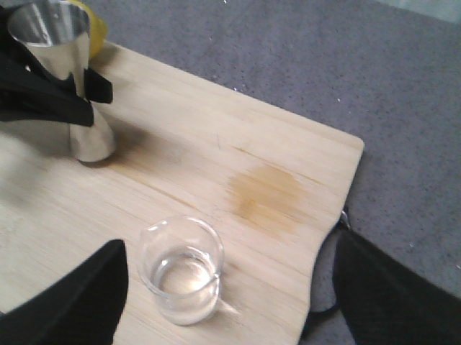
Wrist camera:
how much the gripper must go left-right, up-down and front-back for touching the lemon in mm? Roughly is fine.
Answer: 137 millimetres left / 74 millimetres up / 300 millimetres forward
